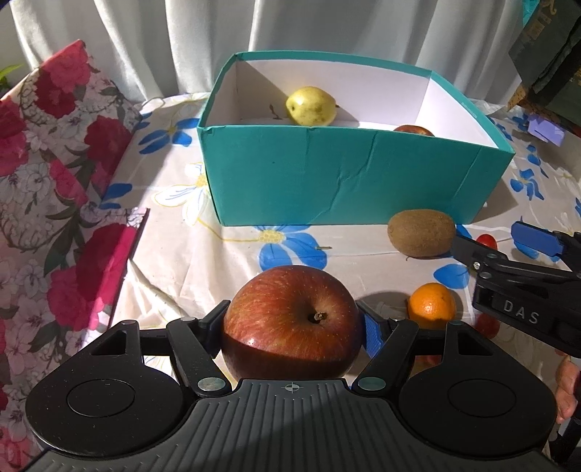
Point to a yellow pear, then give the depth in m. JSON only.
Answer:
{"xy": [311, 106], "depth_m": 0.312}

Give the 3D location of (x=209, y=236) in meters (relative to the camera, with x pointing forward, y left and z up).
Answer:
(0.244, 0.075, 0.003)

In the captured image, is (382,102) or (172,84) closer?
(382,102)

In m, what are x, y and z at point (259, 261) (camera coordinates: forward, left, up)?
(0.236, 0.027, -0.019)

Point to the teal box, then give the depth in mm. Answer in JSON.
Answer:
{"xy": [345, 185], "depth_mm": 217}

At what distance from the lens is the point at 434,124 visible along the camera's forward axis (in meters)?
0.330

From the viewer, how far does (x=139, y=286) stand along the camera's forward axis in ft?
0.693

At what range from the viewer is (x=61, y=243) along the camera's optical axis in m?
0.215

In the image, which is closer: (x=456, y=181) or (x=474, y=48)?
(x=456, y=181)

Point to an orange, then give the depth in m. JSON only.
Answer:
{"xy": [431, 306], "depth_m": 0.179}

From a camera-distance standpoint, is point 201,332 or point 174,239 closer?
point 201,332

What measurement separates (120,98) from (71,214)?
217mm

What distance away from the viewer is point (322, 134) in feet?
0.577

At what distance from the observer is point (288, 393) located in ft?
0.191

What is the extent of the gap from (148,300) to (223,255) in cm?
7.9

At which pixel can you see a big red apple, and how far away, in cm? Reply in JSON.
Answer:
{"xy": [290, 319], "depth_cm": 10.1}

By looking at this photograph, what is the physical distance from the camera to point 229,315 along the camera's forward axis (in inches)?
4.30

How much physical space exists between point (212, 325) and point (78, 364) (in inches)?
2.34

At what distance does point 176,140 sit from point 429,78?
1.243 feet

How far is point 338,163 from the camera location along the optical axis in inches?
7.80

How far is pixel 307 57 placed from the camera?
0.298m

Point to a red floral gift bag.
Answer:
(54, 174)
